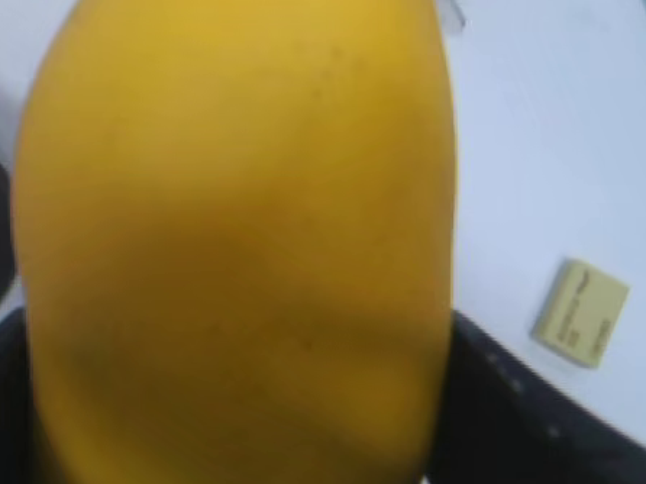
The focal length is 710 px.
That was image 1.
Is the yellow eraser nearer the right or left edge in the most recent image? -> Right.
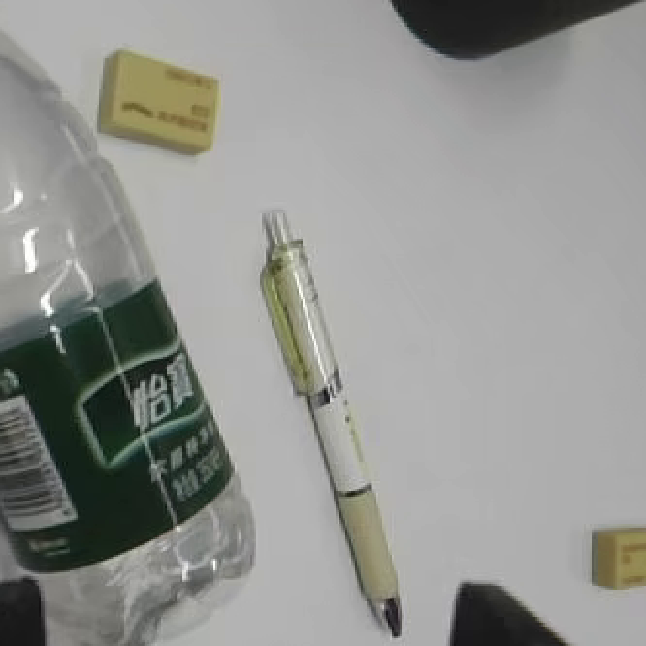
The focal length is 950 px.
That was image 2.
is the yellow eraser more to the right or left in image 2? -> Left.
